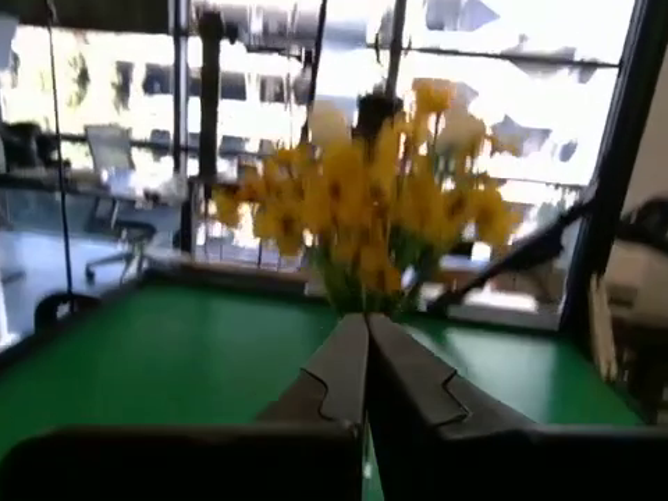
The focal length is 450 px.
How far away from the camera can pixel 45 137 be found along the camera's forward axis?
2748 mm

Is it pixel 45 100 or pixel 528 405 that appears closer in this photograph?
pixel 528 405

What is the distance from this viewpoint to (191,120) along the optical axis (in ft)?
12.02

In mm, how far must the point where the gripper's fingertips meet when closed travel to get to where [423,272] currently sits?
138

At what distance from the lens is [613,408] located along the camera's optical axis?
1.861 ft

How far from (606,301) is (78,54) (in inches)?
159.64

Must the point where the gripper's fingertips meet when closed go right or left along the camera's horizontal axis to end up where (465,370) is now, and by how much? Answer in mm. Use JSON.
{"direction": "right", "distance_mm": 173}

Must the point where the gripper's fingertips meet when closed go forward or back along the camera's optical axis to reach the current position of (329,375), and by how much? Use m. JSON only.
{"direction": "back", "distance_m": 0.038}

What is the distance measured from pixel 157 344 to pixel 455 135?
1.663ft

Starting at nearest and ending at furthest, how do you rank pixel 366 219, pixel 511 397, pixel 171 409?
pixel 366 219 → pixel 171 409 → pixel 511 397

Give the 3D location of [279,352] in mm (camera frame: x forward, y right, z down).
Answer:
(618, -76, 141)

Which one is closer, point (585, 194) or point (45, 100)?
point (585, 194)

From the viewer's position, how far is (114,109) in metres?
3.63

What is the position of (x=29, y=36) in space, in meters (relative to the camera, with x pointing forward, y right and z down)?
(3.444, -2.363, -1.659)

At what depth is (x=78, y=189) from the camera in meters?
2.16

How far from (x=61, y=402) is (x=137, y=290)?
1.074ft

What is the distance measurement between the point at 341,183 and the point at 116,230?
11.512ft

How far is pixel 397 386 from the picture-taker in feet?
0.25

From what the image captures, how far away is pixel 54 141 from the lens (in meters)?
2.87

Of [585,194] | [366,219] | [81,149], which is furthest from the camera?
[81,149]

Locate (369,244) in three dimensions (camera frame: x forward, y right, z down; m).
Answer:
(0.235, 0.018, -0.003)

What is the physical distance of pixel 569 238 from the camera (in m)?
0.77

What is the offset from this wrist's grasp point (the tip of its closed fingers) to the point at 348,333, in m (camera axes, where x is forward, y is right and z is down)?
(-0.018, -0.006, -0.003)

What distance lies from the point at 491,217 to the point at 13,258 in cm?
412.7

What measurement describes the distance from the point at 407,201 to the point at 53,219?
4.18m

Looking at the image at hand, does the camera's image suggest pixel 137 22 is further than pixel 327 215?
Yes

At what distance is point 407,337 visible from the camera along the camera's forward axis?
0.292 ft
